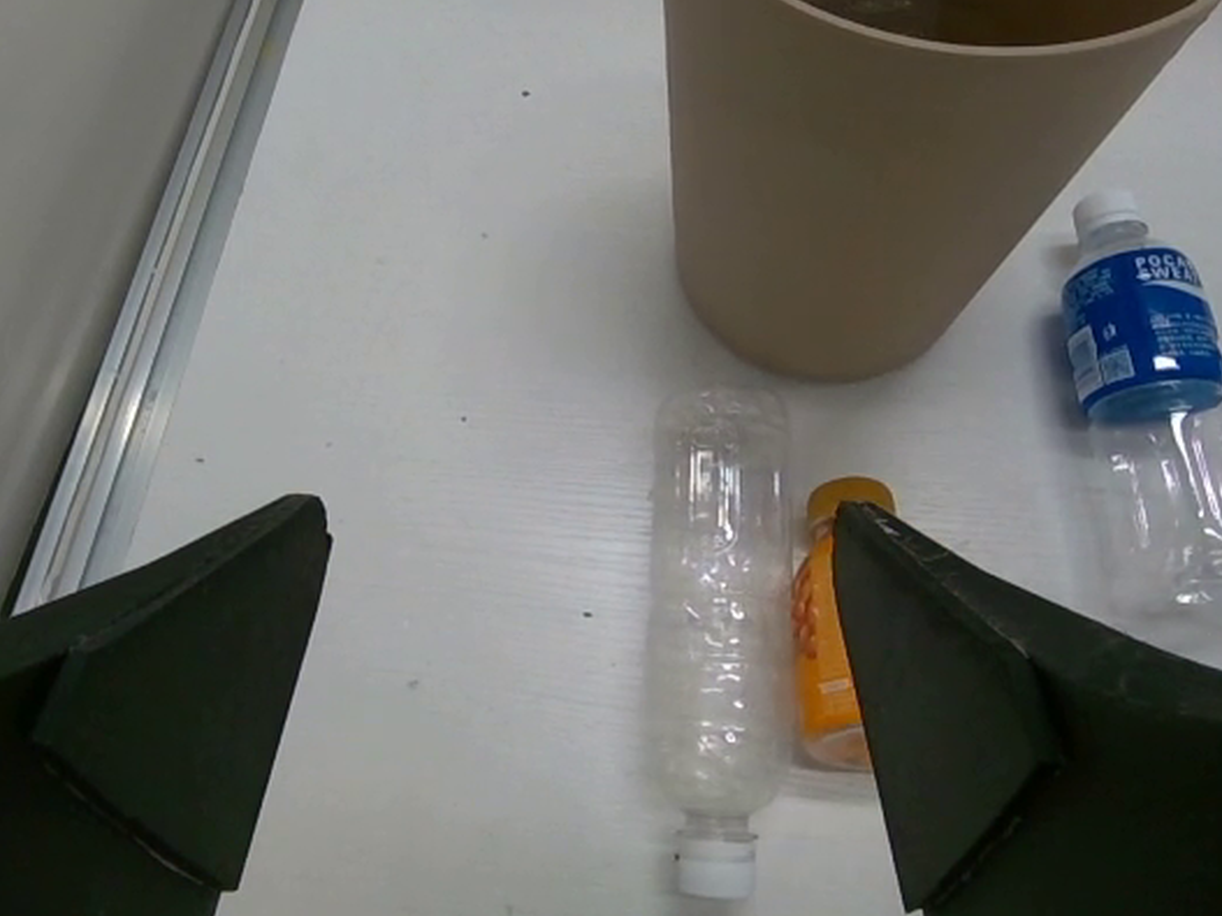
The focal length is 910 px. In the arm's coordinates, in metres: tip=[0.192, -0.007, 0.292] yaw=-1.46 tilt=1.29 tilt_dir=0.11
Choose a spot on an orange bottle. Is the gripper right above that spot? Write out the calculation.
Orange bottle: at (833, 733)
Where the gripper would land: (597, 704)
Gap right in the picture ≈ 0.093 m
Gap up in the picture ≈ -0.017 m
Picture right, in the arm's axes = (cos(yaw), sin(yaw)) = (cos(-1.46), sin(-1.46)) = (0.111, -0.994)
Picture up, in the arm's axes = (-sin(yaw), cos(yaw)) = (0.994, 0.111)
Move = gap right × picture right + gap up × picture up = 0.093 × (0.111, -0.994) + (-0.017) × (0.994, 0.111) = (-0.007, -0.094) m
Goal = tip + move = (0.192, -0.007) + (-0.007, -0.094) = (0.185, -0.101) m
Length of the move = √((-0.007)² + (-0.094)²) = 0.094 m
Lined up (within 0.02 m)? 0.094 ≥ 0.02, so no
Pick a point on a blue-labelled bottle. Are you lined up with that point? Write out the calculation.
Blue-labelled bottle: at (1188, 536)
Where the gripper would land: (597, 704)
Gap right in the picture ≈ 0.284 m
Gap up in the picture ≈ 0.076 m
Picture right, in the arm's axes = (cos(yaw), sin(yaw)) = (cos(-1.46), sin(-1.46)) = (0.111, -0.994)
Picture up, in the arm's axes = (-sin(yaw), cos(yaw)) = (0.994, 0.111)
Move = gap right × picture right + gap up × picture up = 0.284 × (0.111, -0.994) + 0.076 × (0.994, 0.111) = (0.107, -0.274) m
Goal = tip + move = (0.192, -0.007) + (0.107, -0.274) = (0.299, -0.281) m
Length of the move = √(0.107² + (-0.274)²) = 0.294 m
Lined up (within 0.02 m)? 0.294 ≥ 0.02, so no
